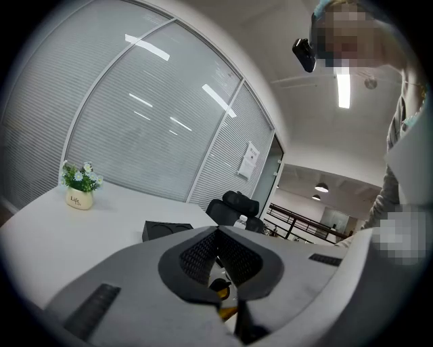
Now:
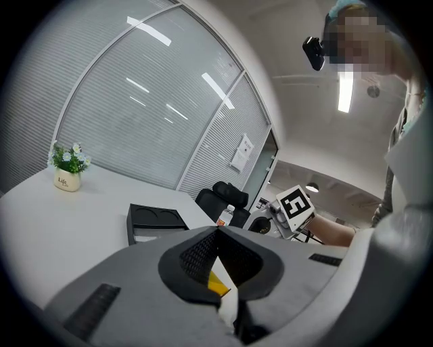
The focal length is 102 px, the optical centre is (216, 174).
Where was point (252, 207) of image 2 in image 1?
[263, 213]
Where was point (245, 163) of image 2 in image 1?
[253, 170]
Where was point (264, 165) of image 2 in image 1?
[271, 170]
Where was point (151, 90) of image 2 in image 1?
[154, 105]
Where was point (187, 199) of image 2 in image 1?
[197, 211]
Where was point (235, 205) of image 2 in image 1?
[247, 214]
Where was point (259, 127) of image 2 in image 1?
[263, 133]
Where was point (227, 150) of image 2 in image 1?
[234, 159]
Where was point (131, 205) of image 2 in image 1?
[147, 222]
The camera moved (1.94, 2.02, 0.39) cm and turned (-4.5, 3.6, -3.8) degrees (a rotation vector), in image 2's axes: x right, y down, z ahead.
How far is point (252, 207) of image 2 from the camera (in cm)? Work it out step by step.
Same point in image 1: (263, 213)
Lens distortion: too large to triangulate
Depth by eye ≈ 233.8 cm
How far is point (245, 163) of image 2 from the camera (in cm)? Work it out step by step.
Same point in image 1: (253, 170)
Lens distortion: small
With the camera's turn undone = (253, 170) rotated by (4.5, -3.6, 3.8) degrees = (247, 164)
Parallax in x = 247 − 245 = 2 px, too small to triangulate
Depth by eye ≈ 159.5 cm
